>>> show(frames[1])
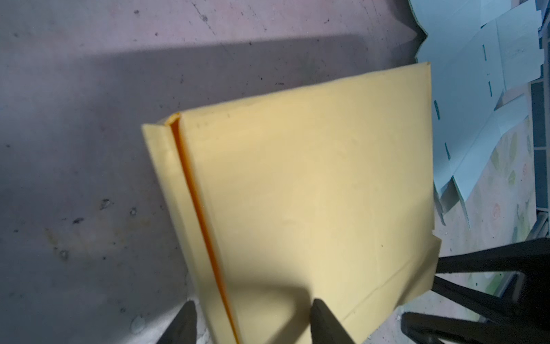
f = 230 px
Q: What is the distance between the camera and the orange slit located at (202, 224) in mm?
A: 70
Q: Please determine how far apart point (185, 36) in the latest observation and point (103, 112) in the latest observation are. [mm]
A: 51
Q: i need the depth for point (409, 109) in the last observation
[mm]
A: 139
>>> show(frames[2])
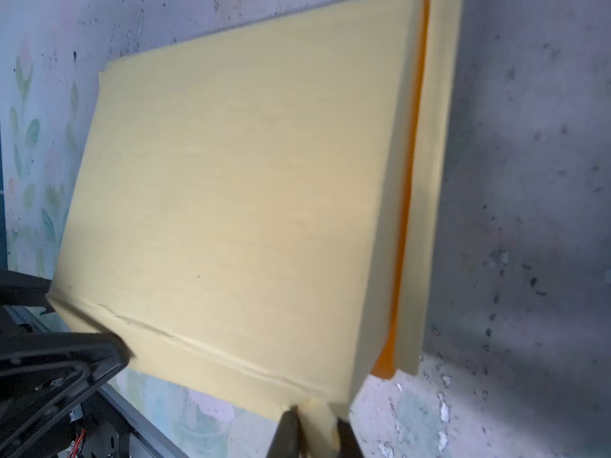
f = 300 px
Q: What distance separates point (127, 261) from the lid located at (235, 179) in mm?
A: 58
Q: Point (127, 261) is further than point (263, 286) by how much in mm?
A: 32
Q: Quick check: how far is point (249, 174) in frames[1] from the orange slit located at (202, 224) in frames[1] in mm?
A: 21
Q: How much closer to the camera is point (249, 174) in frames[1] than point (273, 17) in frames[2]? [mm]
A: 88
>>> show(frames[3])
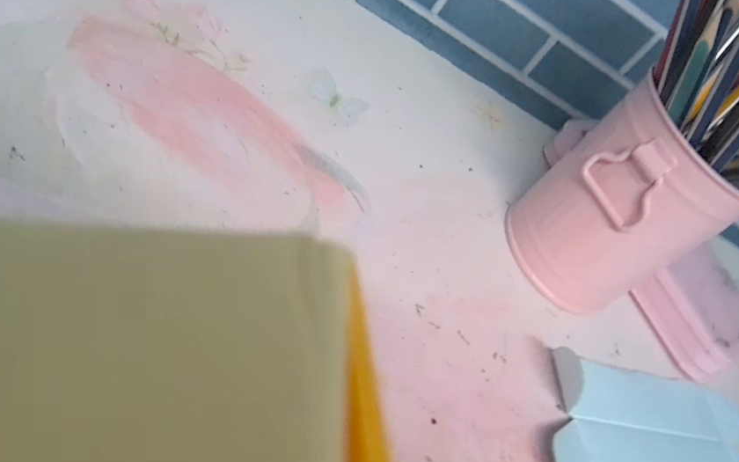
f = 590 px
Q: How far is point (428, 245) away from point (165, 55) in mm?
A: 185
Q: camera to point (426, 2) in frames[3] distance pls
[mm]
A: 524
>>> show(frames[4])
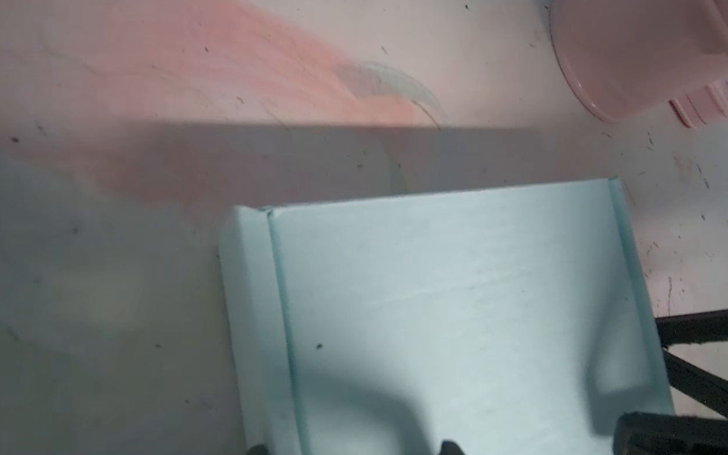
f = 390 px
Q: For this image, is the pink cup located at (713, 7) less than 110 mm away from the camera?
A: no
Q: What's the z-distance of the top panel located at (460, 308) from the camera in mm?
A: 112
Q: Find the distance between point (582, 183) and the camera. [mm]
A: 153
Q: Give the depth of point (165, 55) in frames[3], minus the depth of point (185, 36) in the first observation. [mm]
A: 241
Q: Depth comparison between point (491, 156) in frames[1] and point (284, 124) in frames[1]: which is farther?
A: point (491, 156) in frames[1]
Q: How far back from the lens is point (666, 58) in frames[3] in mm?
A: 353
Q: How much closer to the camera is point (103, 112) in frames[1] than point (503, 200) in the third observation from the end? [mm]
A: 20
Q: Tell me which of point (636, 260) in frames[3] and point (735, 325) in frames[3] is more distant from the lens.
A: point (735, 325) in frames[3]
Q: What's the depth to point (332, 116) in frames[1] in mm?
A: 102
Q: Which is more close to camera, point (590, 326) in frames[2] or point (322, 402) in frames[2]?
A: point (322, 402) in frames[2]
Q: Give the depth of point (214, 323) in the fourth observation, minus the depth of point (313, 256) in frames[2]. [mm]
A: 35
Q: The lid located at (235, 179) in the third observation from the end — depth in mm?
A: 103
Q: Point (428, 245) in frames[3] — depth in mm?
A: 376
